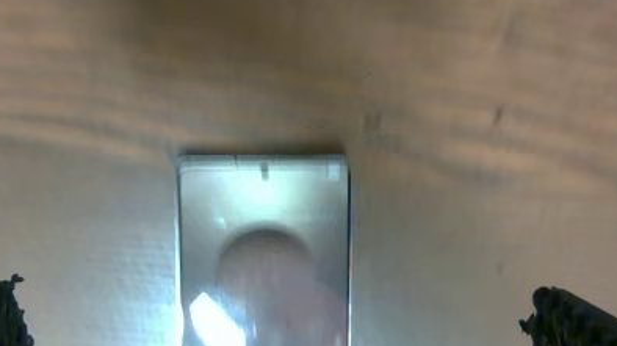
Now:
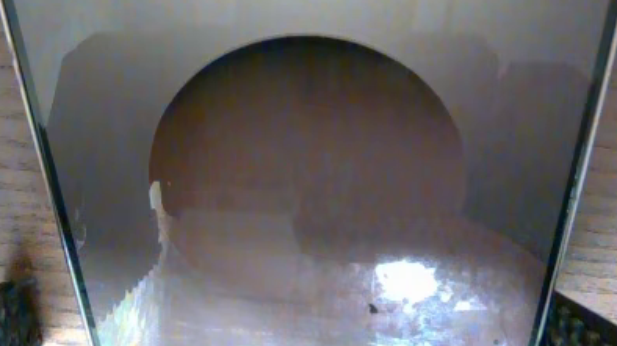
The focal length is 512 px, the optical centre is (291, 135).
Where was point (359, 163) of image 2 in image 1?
[297, 268]
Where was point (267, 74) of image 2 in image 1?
[267, 236]
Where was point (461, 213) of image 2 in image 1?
[334, 287]
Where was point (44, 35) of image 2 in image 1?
[195, 223]
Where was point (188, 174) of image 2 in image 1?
[237, 273]
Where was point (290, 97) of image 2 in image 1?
[274, 244]
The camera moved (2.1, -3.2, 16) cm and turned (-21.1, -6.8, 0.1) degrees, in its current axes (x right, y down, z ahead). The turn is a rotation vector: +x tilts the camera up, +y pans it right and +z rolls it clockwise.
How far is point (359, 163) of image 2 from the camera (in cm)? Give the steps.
Same point in image 1: (297, 268)
Lens distortion: small
Without the rotation = (297, 268) rotated by (21.1, 6.8, -0.1) degrees = (358, 76)
Disparity in y = 76 - 163 = -87 px
Pixels from centre = 76 - 135 = -59 px
Depth = (focal length × move down - pixels from centre × move ahead) / disparity = (512 × (-3.2) - (-59) × 16) / (-87) = (-1638.4 - (-944)) / (-87) = -694.4 / (-87) = 8.0 cm
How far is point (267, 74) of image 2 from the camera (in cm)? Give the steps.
Same point in image 1: (267, 236)
Lens distortion: small
Without the rotation = (267, 236) rotated by (21.1, 6.8, -0.1) degrees = (329, 45)
Disparity in x = 329 - 267 = 62 px
Pixels from centre = 329 - 291 = 38 px
Depth = (focal length × move right - pixels from centre × move ahead) / disparity = (512 × 2.1 - 38 × 16) / 62 = (1075.2 - 608) / 62 = 467.2 / 62 = 7.5 cm
